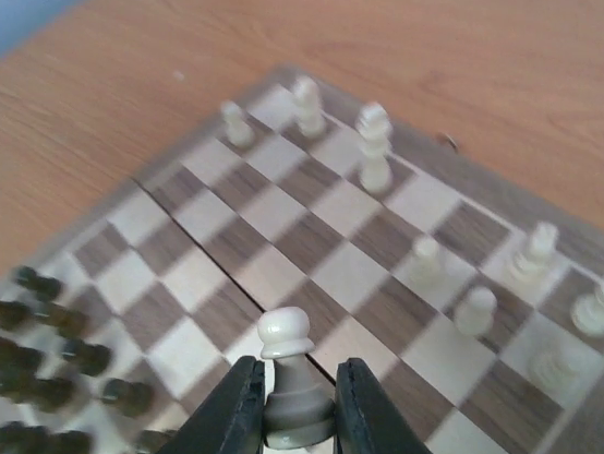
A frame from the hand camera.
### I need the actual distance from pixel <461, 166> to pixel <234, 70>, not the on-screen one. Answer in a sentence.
My estimate is 22.0 cm.

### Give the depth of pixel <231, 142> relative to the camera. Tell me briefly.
Estimated at 28.5 cm.

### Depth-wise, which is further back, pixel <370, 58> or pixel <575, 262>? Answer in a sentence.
Pixel <370, 58> is deeper.

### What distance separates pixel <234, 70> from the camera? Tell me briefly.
Estimated at 37.1 cm.

